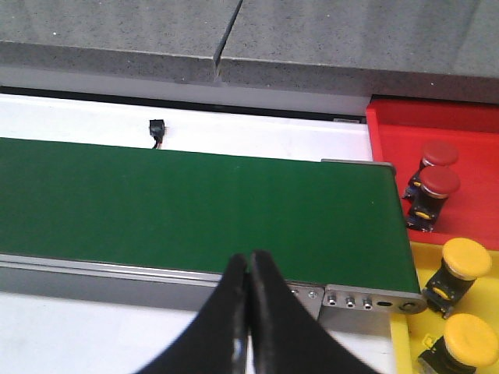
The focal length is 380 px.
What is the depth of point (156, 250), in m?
0.34
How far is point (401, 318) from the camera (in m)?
0.33
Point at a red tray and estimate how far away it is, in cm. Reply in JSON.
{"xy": [401, 125], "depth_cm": 56.5}
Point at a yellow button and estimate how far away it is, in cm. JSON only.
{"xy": [466, 257], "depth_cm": 32.0}
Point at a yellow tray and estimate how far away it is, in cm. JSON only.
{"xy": [411, 329], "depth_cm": 35.4}
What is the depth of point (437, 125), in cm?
55.7
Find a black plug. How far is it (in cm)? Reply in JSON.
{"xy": [157, 125], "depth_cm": 55.4}
